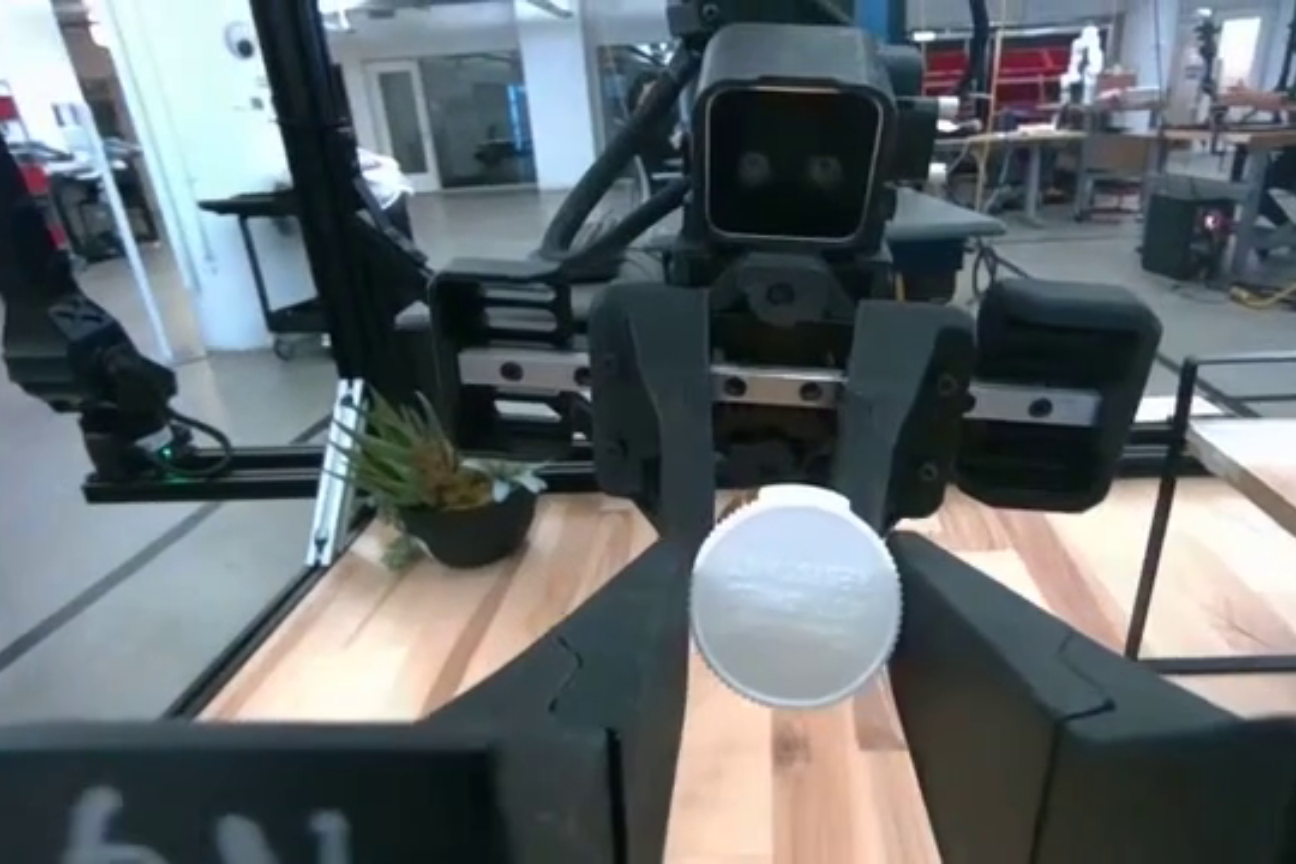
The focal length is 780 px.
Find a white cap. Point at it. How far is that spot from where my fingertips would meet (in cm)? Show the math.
Where the fingertips would meet: pixel (785, 569), depth: about 10.9 cm
White cap: pixel (798, 584), depth: about 9.4 cm
Forward = object depth - fingertip depth = 9.4 - 10.9 = -1.5 cm
Right of the fingertips: about 0.0 cm
Down from the fingertips: about -0.1 cm
Distance = sqrt(forward^2 + right^2 + down^2) = sqrt((-1.5)^2 + 0.0^2 + (-0.1)^2) = 1.5 cm
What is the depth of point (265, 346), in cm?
395.1
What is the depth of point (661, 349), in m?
0.176
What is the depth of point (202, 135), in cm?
350.6
